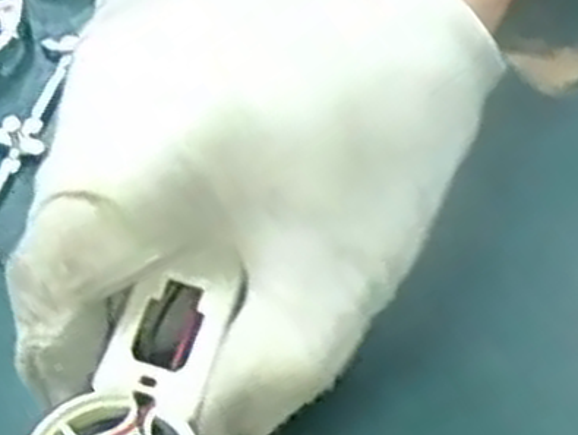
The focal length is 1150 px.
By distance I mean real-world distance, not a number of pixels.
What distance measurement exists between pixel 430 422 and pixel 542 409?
0.090ft

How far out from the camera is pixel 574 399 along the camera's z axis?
0.28m

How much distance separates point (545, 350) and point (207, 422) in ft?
0.30

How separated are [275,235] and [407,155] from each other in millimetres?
33

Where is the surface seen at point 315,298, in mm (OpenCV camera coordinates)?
(5, 17, 239)

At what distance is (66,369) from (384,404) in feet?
0.26

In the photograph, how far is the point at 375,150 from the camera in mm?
239

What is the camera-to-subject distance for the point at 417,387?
276 mm

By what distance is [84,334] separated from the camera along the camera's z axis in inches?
9.34

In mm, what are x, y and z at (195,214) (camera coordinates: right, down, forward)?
(-19, -1, 230)

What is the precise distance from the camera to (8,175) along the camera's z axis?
0.986 feet

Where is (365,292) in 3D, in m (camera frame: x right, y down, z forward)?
(0.016, 0.016, 0.243)

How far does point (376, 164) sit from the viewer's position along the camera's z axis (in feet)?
0.79

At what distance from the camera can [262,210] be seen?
9.10 inches

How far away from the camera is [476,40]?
251 millimetres

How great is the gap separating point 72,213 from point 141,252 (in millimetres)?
16

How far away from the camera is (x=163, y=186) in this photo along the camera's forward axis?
225mm

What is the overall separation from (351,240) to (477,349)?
62 mm
